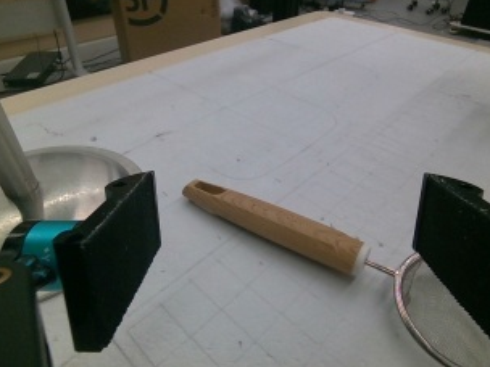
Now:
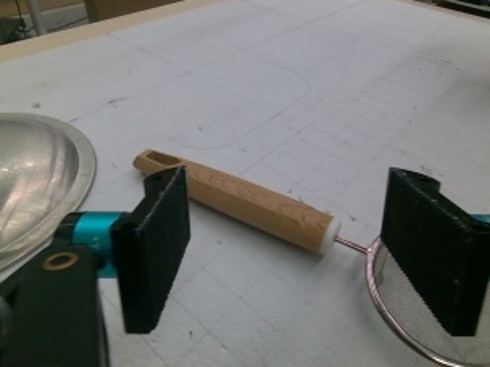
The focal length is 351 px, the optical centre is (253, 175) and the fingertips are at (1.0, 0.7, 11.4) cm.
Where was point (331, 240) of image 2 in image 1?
[362, 263]
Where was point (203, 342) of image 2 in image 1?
[251, 350]
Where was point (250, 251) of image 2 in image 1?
[289, 272]
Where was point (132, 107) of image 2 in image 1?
[177, 140]
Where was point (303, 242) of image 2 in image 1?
[337, 264]
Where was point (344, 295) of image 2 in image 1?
[374, 313]
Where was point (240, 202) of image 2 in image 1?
[280, 227]
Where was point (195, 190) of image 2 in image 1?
[238, 217]
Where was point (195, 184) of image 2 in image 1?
[238, 211]
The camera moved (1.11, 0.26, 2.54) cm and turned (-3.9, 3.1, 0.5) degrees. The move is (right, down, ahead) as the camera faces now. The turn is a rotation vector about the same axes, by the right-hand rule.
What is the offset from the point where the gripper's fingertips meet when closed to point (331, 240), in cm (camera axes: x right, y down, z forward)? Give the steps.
Match in image 1: (362, 263)
Lens distortion: small
Without the rotation = (362, 263) rotated by (3.9, -3.1, -0.5) degrees = (341, 236)
Shift in x = 341 − 331 = 10 px
Pixels from centre = 341 − 253 = 88 px
Depth = (focal length × move right − pixels from centre × move ahead) / shift = (351 × 1.11 − 88 × 2.54) / 10 = (389.61 − 223.52) / 10 = 166.09 / 10 = 16.6 cm
Right of the camera = (x − centre x) × depth / focal length = (331 − 253) × 16.6 / 351 = 3.7 cm
Down from the camera = (y − centre y) × depth / focal length = (240 − 175) × 16.6 / 351 = 3.1 cm
From the fingertips = (right, down, depth) − fingertips = (3.7, 3.1, 16.6) − (1.0, 0.7, 11.4) = (2.7, 2.4, 5.2) cm
Would closing now pinch that exact spot? no
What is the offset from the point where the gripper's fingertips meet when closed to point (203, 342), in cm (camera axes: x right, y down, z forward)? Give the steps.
Match in image 1: (251, 350)
Lens distortion: small
Without the rotation = (251, 350) rotated by (3.9, -3.1, -0.5) degrees = (234, 321)
Shift in x = 234 − 203 = 31 px
Pixels from centre = 234 − 253 = -19 px
Depth = (focal length × move right − pixels from centre × move ahead) / shift = (351 × 1.11 − (-19) × 2.54) / 31 = (389.61 − (-48.26)) / 31 = 437.87 / 31 = 14.1 cm
Right of the camera = (x − centre x) × depth / focal length = (203 − 253) × 14.1 / 351 = -2.0 cm
Down from the camera = (y − centre y) × depth / focal length = (342 − 175) × 14.1 / 351 = 6.7 cm
From the fingertips = (right, down, depth) − fingertips = (-2.0, 6.7, 14.1) − (1.0, 0.7, 11.4) = (-3.0, 6.0, 2.7) cm
Would closing now pinch that exact spot? no
